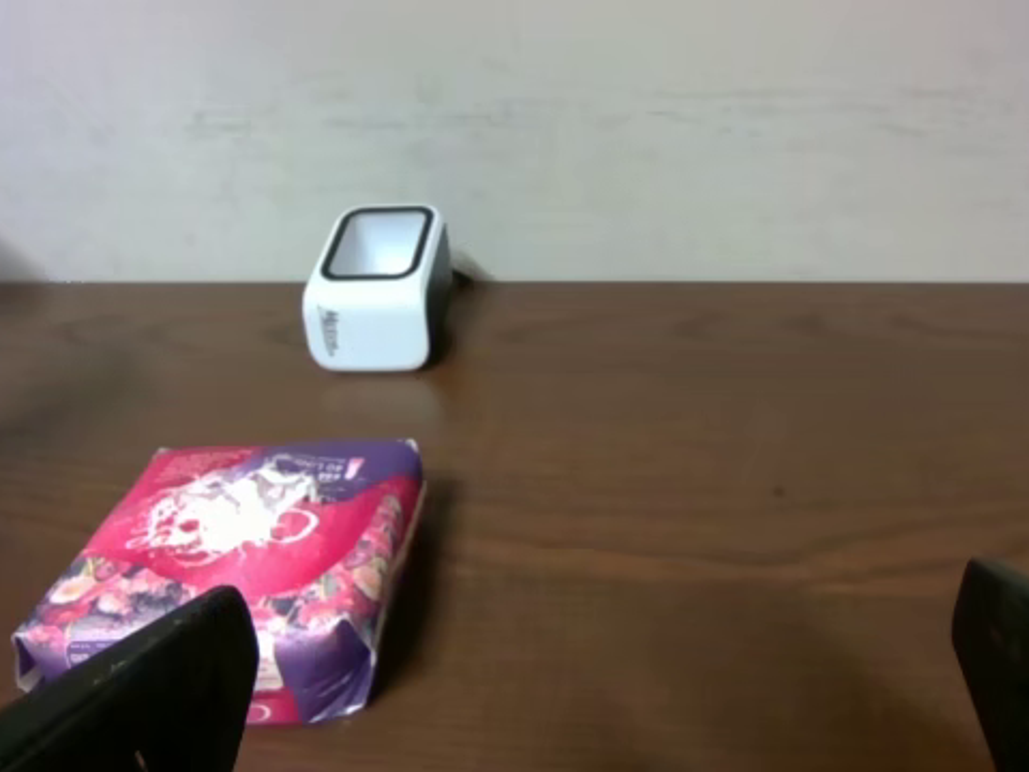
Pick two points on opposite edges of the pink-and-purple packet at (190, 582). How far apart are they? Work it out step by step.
Actual size ≈ 12.5 cm
Edges: (56, 582), (395, 582)
Size in pixels = 395 - 56 = 339 px
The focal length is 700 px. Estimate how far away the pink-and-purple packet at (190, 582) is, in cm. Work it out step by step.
Depth = focal length × actual size / size in pixels = 700 × 12.5 / 339 = 25.8 cm
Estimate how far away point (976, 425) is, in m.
0.41
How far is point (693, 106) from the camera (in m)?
0.53
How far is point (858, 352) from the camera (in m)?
0.49
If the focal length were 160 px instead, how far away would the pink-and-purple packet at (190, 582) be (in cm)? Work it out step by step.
Depth = focal length × actual size / size in pixels = 160 × 12.5 / 339 = 5.9 cm
